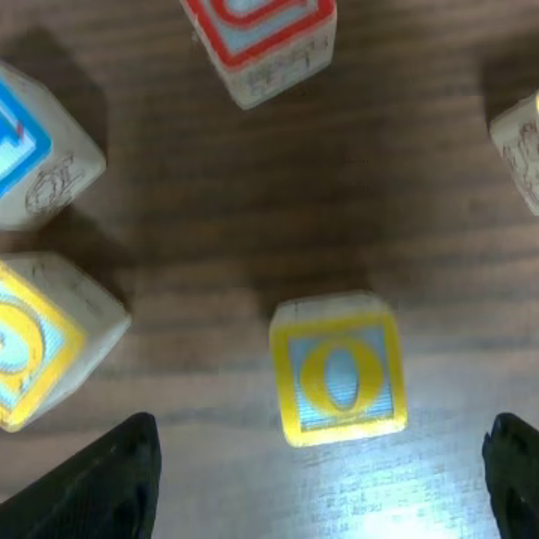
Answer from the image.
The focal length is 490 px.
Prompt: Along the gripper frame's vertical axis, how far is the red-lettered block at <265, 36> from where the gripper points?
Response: up 7.1 centimetres

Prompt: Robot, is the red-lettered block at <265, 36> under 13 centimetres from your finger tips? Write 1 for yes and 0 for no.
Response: 1

